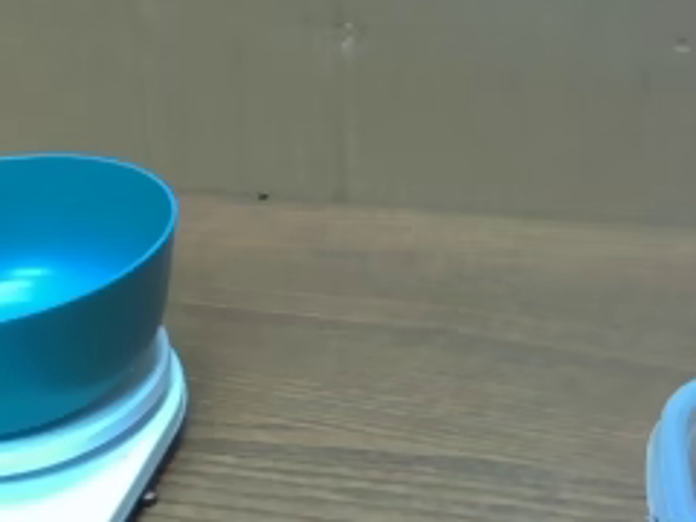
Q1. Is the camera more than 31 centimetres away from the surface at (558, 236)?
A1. yes

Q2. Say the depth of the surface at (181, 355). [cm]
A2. The surface at (181, 355) sits about 48.5 centimetres away.

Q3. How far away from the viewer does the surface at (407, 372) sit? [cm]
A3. That's 47.3 centimetres.

